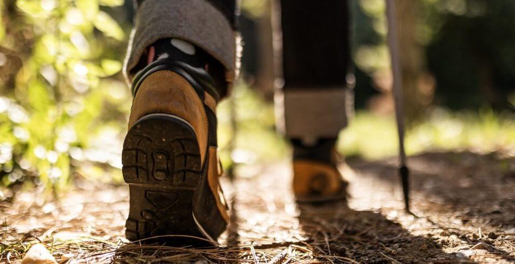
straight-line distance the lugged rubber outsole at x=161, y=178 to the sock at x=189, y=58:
13.6 cm
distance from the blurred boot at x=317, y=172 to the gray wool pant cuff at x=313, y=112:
8.9 cm
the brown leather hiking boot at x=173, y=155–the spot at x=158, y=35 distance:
13.6 cm
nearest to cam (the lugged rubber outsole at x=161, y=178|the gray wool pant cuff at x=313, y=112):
the lugged rubber outsole
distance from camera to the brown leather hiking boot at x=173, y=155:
67.4 cm
